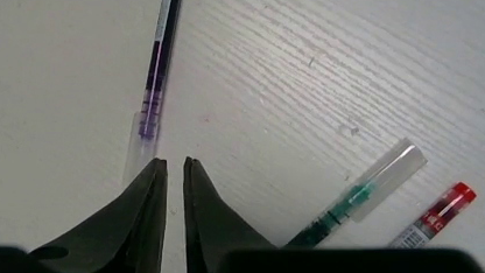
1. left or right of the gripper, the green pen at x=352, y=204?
right
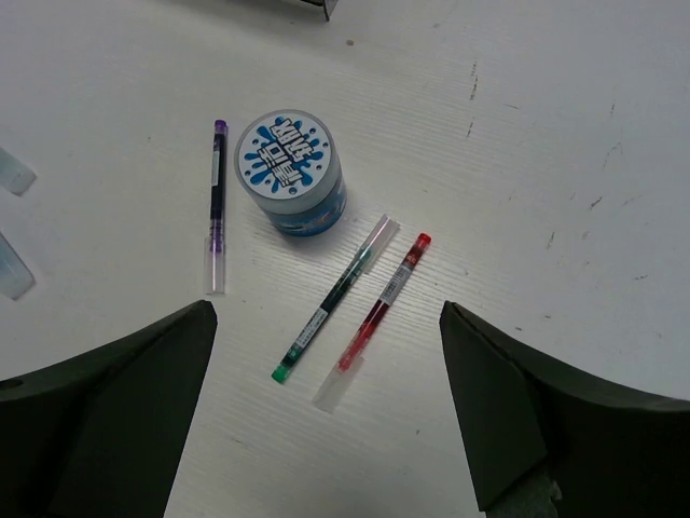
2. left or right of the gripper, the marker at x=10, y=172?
left
